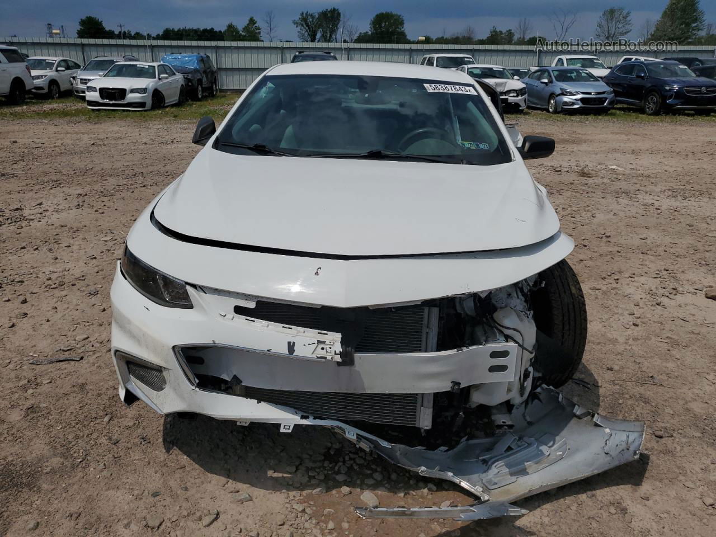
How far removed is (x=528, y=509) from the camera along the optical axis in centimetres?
220

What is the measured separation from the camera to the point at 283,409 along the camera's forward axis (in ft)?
6.86

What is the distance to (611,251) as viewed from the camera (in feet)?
16.4

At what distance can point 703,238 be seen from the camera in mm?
5406

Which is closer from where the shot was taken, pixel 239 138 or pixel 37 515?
pixel 37 515

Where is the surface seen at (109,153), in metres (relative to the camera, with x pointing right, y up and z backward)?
(-3.92, 1.81, -9.09)

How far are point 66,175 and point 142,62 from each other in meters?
10.0

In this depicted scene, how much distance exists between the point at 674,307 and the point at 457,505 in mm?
2574

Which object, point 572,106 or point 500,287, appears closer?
point 500,287

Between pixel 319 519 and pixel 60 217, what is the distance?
15.3ft

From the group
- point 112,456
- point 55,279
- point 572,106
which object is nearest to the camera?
point 112,456

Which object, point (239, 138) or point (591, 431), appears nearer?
point (591, 431)

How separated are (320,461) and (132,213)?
4.16 m

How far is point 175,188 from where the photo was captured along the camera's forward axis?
274 centimetres

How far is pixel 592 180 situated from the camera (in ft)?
25.6

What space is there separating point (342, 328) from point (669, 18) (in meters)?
65.8

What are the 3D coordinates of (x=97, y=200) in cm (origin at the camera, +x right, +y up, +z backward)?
(-281, 73, -622)

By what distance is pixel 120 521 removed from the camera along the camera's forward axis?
2.09 m

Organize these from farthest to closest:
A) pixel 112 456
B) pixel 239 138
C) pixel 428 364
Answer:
pixel 239 138 > pixel 112 456 > pixel 428 364

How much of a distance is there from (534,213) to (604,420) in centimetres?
90

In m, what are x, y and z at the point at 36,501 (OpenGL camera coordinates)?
(-1.20, -0.87, -2.16)

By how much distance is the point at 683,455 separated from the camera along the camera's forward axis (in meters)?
2.52

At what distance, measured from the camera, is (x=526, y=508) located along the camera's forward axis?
86.4 inches
